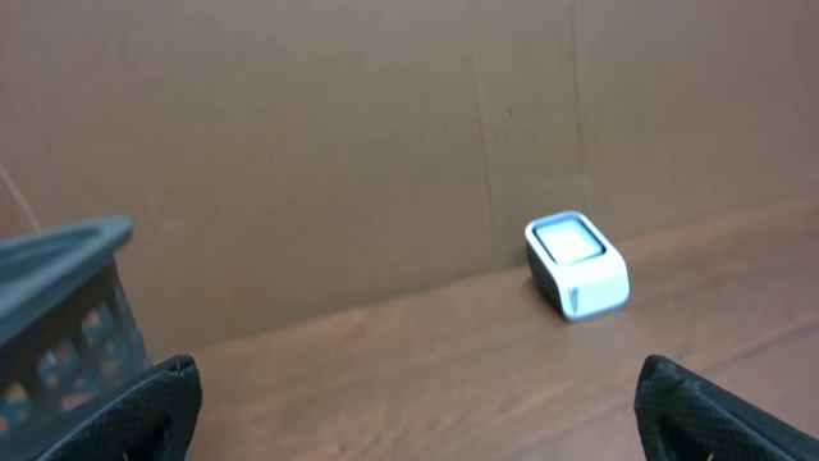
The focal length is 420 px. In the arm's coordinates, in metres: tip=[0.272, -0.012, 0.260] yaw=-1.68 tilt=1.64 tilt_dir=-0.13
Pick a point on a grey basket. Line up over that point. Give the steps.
Grey basket: pixel (72, 346)
Spot straight below the gripper: below the picture
Gap right in the picture ≈ -0.193 m
Gap up in the picture ≈ 0.106 m
Picture right, in the arm's axes = (cos(yaw), sin(yaw)) = (cos(-1.68), sin(-1.68)) = (-0.109, -0.994)
Picture up, in the arm's axes = (-sin(yaw), cos(yaw)) = (0.994, -0.109)
Move = gap right × picture right + gap up × picture up = -0.193 × (-0.109, -0.994) + 0.106 × (0.994, -0.109) = (0.126, 0.180) m
Goal = tip + move = (0.272, -0.012) + (0.126, 0.180) = (0.398, 0.168) m
Distance to move = √(0.126² + 0.180²) = 0.220 m
Already lined up (within 0.02 m)? 0.220 ≥ 0.02, so no
